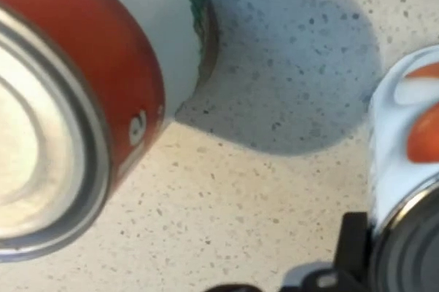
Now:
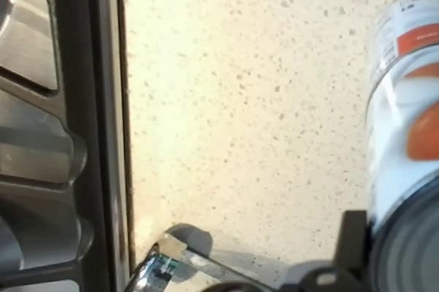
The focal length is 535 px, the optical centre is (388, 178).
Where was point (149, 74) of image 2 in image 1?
out of view
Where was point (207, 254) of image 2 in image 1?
out of view
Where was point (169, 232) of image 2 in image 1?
out of view
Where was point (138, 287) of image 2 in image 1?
out of view
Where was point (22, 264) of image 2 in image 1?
out of view
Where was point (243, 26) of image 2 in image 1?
out of view
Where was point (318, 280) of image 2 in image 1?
on the gripper
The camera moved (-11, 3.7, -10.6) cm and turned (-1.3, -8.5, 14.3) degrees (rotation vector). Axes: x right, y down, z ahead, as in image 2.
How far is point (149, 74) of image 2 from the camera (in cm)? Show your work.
Match in image 1: out of view, so can't triangulate
Depth by eye ≈ 34.4 cm
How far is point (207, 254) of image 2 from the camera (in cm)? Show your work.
Match in image 1: out of view, so can't triangulate
Depth by eye ≈ 41.8 cm
